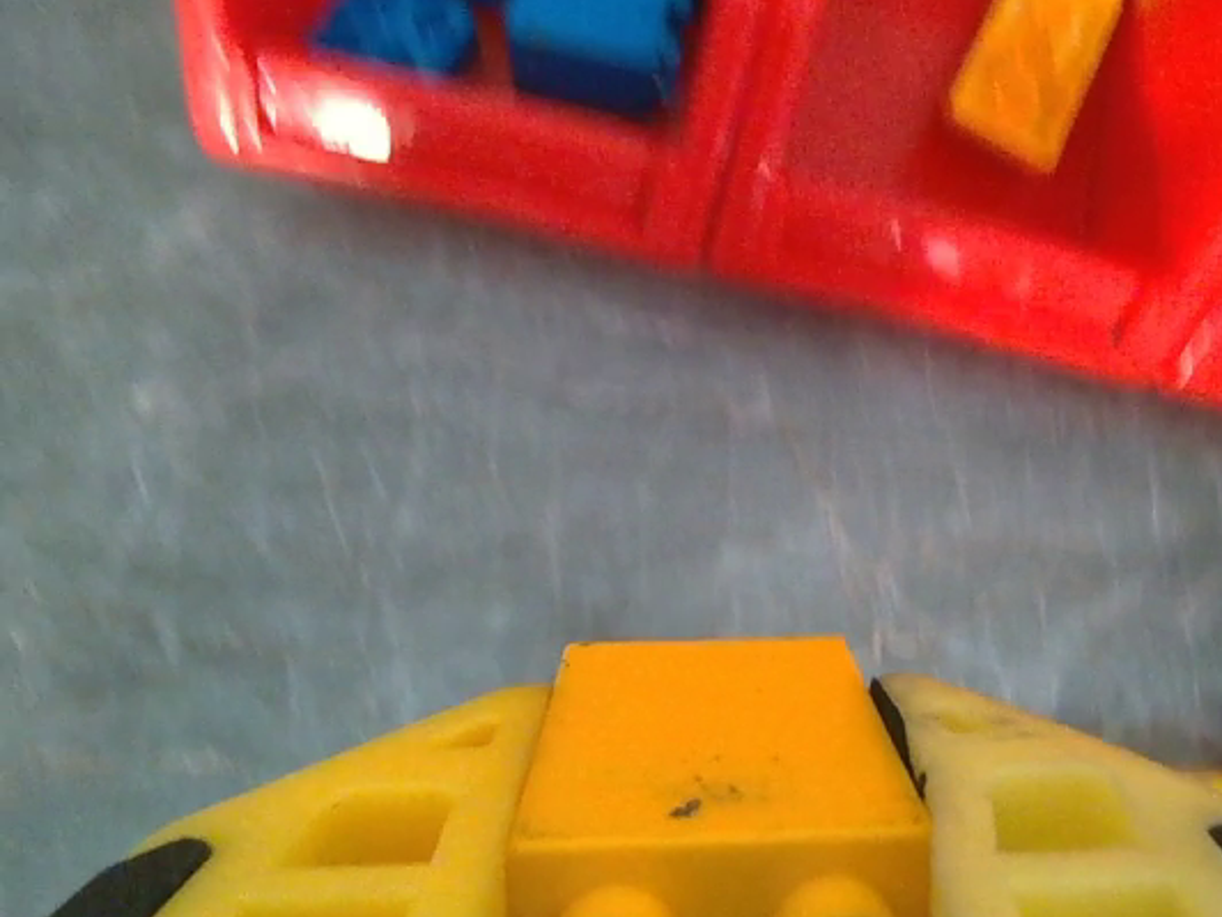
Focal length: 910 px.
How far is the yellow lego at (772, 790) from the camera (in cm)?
7.4
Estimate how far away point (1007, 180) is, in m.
0.267
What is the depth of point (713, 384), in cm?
24.3
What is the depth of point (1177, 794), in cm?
6.7
